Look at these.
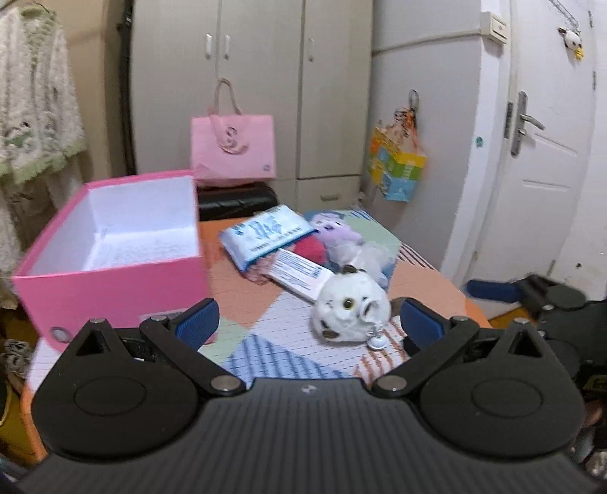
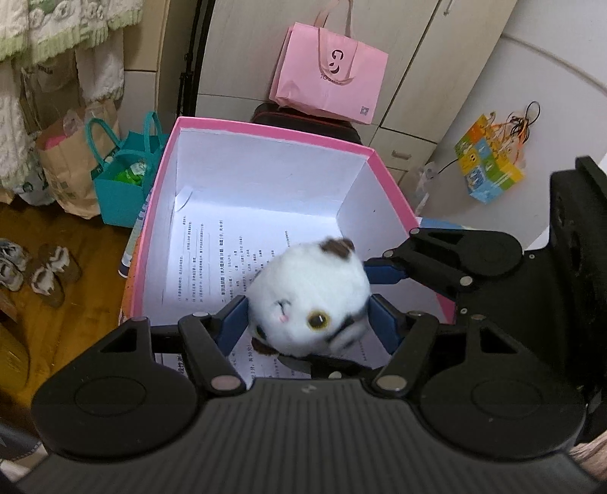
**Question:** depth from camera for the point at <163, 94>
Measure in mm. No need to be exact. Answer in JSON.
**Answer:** {"result_mm": 897}

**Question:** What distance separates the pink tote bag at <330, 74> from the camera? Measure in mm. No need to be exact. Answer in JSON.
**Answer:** {"result_mm": 737}

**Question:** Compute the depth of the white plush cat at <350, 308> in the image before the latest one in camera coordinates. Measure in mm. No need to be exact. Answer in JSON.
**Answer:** {"result_mm": 259}

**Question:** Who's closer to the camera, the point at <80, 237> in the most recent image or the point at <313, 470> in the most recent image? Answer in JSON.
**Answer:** {"result": "point at <313, 470> in the most recent image"}

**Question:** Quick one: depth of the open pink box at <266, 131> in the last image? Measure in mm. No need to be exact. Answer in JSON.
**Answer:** {"result_mm": 254}

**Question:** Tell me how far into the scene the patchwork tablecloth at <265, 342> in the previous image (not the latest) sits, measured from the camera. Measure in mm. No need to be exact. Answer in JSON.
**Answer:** {"result_mm": 281}

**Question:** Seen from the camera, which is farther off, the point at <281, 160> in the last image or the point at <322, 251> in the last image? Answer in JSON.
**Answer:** {"result": "point at <281, 160> in the last image"}

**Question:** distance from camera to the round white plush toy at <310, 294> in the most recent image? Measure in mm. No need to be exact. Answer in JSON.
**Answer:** {"result_mm": 131}

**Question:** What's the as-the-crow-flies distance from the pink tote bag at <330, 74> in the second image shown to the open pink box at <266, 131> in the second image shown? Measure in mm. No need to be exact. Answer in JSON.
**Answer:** {"result_mm": 618}

